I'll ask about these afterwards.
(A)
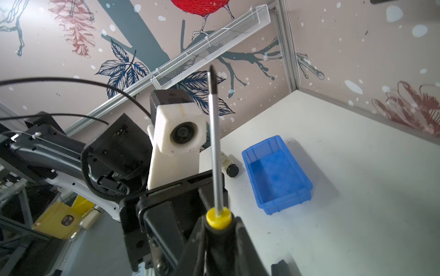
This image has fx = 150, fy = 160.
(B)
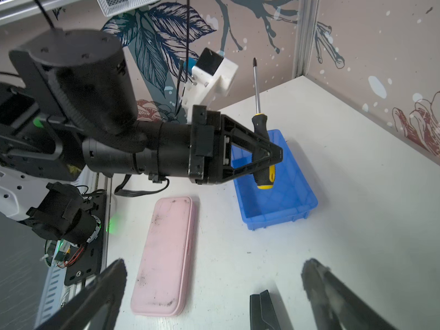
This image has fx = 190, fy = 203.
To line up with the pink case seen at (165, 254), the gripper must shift left.
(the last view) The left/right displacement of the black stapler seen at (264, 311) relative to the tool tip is 73mm to the right.
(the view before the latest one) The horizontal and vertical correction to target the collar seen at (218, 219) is 0mm to the right and 12mm up.
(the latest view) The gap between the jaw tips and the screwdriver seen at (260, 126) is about 166mm.
